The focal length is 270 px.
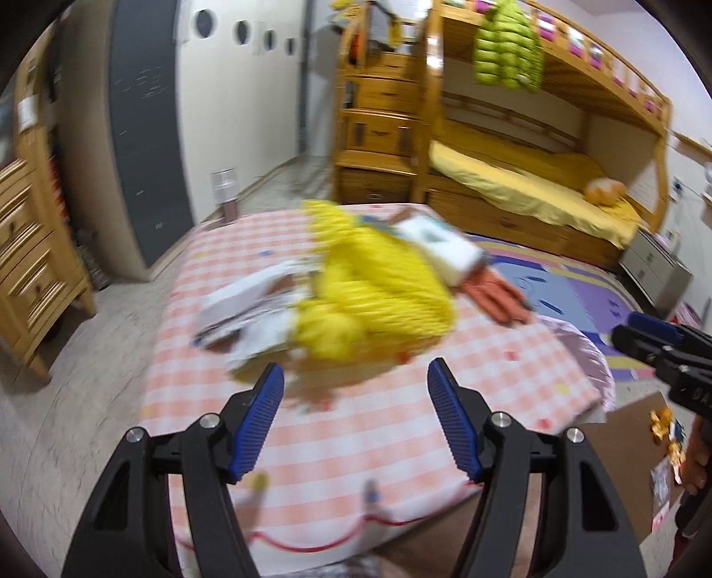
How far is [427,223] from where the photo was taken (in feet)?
1.11

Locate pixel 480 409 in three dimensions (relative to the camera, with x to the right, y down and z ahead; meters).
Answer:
(0.041, 0.036, 0.079)

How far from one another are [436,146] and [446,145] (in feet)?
1.87

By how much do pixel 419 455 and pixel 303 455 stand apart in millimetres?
83

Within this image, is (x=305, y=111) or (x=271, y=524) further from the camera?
(x=305, y=111)

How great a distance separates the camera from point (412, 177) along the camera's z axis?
1322mm

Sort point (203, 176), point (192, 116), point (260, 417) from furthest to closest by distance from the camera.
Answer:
1. point (203, 176)
2. point (192, 116)
3. point (260, 417)

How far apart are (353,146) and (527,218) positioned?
111.3 cm

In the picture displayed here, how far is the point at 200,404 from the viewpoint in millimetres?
187

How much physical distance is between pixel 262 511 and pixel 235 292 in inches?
7.41

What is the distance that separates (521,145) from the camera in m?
2.06

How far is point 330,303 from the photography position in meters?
0.19

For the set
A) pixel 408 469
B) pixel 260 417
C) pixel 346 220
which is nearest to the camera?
pixel 260 417

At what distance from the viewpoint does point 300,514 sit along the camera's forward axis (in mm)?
133

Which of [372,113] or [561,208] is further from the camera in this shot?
[372,113]

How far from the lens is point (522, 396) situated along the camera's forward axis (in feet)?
0.68

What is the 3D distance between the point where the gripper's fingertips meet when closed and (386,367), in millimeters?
107

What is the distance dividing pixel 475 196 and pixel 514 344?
1.24 meters

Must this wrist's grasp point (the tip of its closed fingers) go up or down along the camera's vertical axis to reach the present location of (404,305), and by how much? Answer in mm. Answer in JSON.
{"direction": "up", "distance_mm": 30}

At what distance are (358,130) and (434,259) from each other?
1.50m

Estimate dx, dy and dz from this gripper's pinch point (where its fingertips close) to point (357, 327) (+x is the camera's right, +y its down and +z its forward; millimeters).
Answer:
(2, -16, 58)

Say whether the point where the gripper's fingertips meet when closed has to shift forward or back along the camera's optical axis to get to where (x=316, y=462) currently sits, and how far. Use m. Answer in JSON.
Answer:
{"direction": "forward", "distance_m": 0.034}

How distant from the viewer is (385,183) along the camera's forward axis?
1411mm

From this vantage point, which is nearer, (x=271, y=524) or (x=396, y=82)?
(x=271, y=524)

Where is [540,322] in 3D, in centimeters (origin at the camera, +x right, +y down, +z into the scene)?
(23.4, 2.7, 28.9)

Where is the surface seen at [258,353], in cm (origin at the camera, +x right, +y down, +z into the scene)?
(-7.4, 4.0, 19.7)

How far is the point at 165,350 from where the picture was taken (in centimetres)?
22.4
